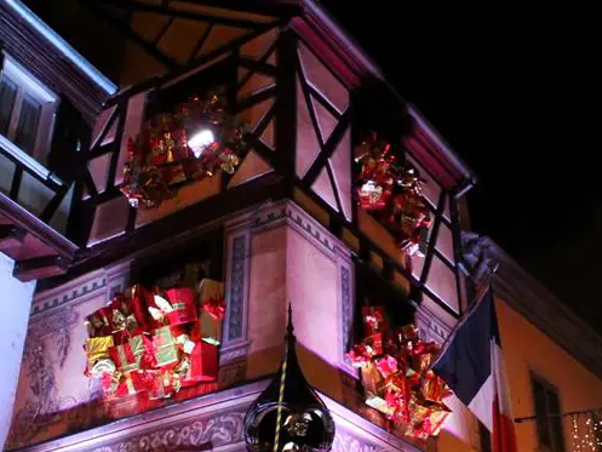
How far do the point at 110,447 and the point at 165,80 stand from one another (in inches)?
261

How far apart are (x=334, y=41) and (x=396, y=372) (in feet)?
19.5

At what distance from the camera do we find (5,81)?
563 inches

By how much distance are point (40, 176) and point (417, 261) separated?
669cm

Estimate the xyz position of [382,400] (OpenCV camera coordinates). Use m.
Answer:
(1.19, 2.56, 12.59)

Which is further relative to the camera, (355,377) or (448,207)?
(448,207)

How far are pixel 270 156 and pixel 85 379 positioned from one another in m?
4.36

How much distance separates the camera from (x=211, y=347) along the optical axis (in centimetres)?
1189

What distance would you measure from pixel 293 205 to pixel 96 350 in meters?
3.49

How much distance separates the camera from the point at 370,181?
14.6 m

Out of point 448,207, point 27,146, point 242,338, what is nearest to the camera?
point 242,338

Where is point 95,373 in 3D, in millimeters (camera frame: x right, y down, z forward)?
(-2922, 2105, 12446)

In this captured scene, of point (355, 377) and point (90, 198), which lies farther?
point (90, 198)

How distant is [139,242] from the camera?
13872 mm

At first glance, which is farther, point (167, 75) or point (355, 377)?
point (167, 75)

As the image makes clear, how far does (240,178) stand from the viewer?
13474mm

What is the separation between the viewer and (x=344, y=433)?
38.7ft

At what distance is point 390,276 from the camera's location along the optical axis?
14.7 m

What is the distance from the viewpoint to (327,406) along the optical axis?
1155cm

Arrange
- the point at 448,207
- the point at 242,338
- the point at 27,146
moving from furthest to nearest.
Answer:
the point at 448,207, the point at 27,146, the point at 242,338

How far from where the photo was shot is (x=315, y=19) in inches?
582

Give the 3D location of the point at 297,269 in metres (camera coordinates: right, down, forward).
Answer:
(-0.05, 0.62, 12.27)

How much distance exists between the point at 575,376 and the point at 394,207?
307 inches
